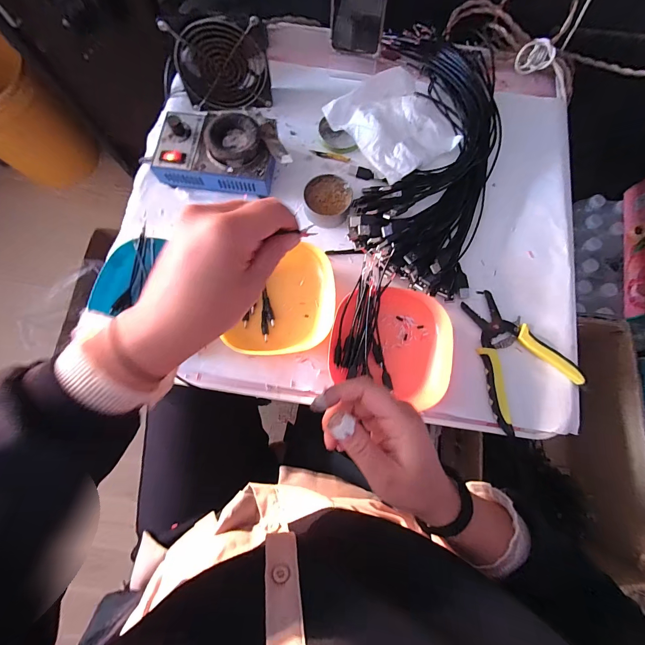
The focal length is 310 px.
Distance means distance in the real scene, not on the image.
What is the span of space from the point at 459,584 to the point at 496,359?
9.36 inches

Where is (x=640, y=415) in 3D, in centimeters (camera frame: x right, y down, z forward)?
(53.7, 15.7, 53.1)

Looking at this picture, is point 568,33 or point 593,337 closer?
point 568,33

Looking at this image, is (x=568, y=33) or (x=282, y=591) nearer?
(x=282, y=591)

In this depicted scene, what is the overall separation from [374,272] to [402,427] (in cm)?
19.5

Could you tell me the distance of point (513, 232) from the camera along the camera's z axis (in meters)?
0.426

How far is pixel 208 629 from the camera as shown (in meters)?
0.194

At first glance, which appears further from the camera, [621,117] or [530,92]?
[621,117]

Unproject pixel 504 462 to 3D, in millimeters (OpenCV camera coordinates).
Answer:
(338, 258, 581)

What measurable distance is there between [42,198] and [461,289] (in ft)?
5.111

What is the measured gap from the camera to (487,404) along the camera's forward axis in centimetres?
36.9

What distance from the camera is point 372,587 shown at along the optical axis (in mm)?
218

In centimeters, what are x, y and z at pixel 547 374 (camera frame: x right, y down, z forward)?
(27.0, 6.3, 37.5)

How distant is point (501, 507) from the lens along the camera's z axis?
29.0 centimetres

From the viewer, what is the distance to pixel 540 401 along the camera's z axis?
0.370 meters

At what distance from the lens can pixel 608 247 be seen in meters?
0.762

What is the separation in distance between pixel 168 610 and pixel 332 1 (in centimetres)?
69.2

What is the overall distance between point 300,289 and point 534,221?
13.14 inches

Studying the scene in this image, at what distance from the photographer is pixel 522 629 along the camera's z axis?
0.184m

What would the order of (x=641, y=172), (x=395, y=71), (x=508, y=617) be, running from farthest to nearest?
(x=641, y=172) > (x=395, y=71) > (x=508, y=617)

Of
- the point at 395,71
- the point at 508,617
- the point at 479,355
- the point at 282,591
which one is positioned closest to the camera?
the point at 508,617

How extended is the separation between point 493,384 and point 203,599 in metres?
0.342

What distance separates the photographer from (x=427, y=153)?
446mm
